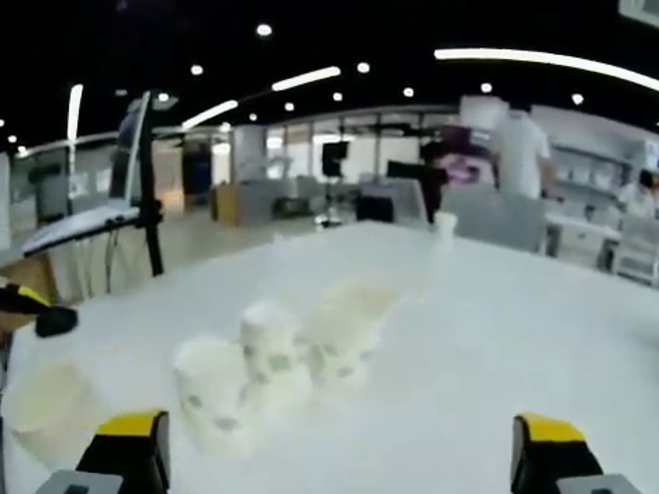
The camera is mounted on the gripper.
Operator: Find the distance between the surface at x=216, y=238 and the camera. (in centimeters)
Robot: Approximately 449.6 cm.
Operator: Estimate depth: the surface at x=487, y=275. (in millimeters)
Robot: Approximately 601 mm.
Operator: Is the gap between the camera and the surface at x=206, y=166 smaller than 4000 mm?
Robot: Nope.
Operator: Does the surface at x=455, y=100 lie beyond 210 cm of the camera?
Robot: Yep.
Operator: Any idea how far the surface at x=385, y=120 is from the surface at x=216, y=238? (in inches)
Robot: Approximately 153.2 in.
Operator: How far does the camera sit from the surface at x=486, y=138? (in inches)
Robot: Approximately 102.8 in.
